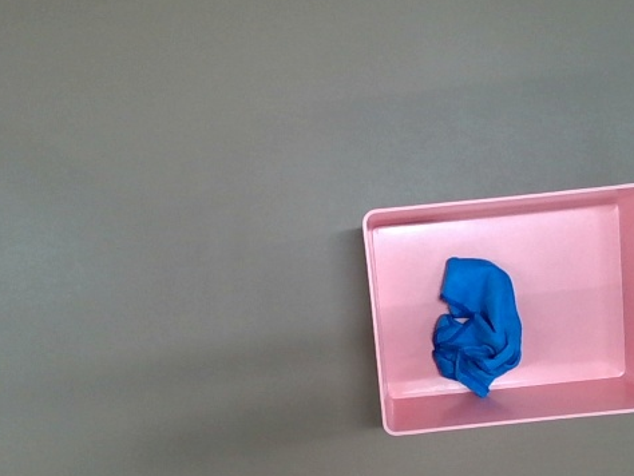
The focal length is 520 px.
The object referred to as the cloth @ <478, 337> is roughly 160 mm long.
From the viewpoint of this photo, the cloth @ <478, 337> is 623 mm away.
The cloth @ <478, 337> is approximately 99 mm in width.
